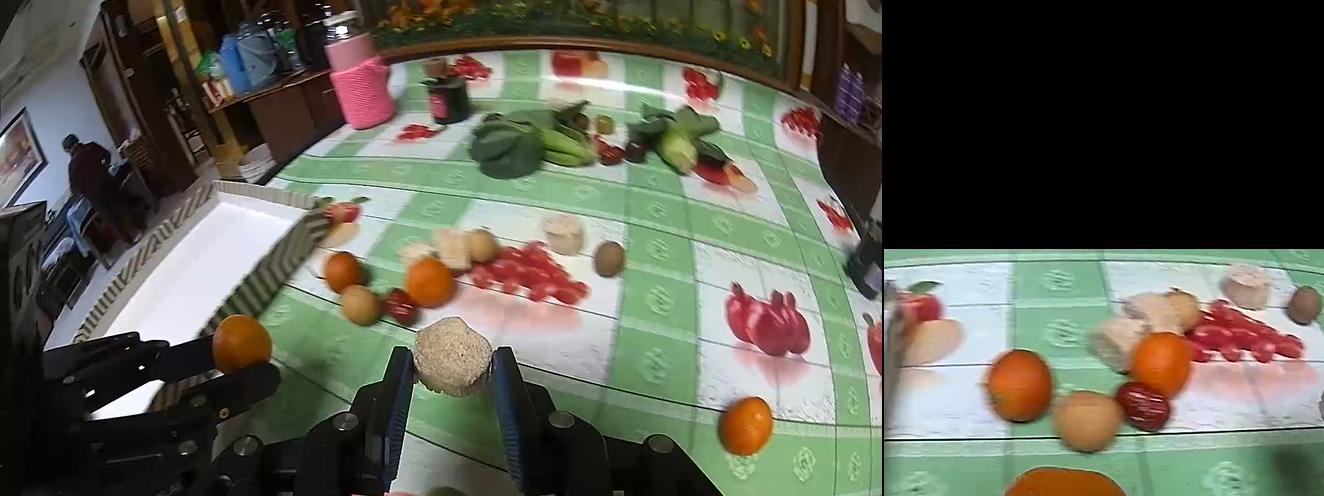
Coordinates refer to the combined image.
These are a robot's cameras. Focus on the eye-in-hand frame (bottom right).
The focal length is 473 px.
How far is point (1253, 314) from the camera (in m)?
0.272
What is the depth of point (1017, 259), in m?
0.299
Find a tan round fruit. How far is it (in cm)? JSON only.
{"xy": [1087, 418], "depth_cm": 19.2}
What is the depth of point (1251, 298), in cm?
26.6
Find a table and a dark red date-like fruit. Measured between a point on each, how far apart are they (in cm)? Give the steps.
Table: at (1242, 493), depth: about 19.4 cm
Dark red date-like fruit: at (1144, 404), depth: about 20.4 cm
Gap across the image: about 5.8 cm
Depth gap = 20.4 - 19.4 = 1.0 cm
Total distance = sqrt(gap across the image^2 + depth gap^2) = sqrt(5.8^2 + 1.0^2) = 5.9 cm
